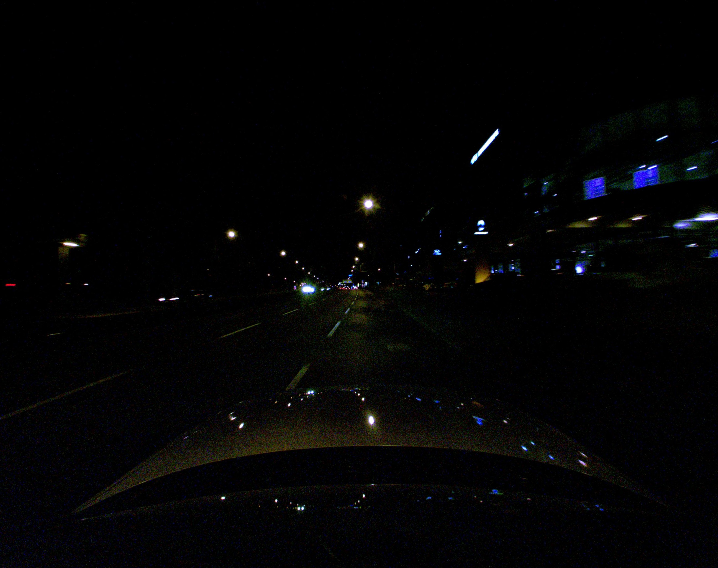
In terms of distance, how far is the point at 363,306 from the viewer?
1815cm

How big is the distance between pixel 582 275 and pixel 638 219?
56.1ft

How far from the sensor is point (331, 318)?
1192cm

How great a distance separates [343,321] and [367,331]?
2.65 metres

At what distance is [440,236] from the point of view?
2191 cm

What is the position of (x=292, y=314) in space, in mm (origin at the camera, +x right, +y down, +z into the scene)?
(-3642, 1619, 13779)

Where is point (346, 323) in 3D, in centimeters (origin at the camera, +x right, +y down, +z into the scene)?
(-69, 158, 1054)

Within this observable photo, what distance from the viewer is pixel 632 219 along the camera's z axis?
21.5m

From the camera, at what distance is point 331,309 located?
16.0 meters

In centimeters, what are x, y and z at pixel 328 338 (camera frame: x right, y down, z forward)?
(-100, 157, 762)

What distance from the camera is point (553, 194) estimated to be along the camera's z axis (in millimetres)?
4998

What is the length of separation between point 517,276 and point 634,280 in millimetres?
11114

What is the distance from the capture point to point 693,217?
21.4m

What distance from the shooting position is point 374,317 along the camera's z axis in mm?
12099

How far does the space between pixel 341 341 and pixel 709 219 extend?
111ft

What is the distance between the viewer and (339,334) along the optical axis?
8200 mm

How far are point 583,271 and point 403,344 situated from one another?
10196 mm
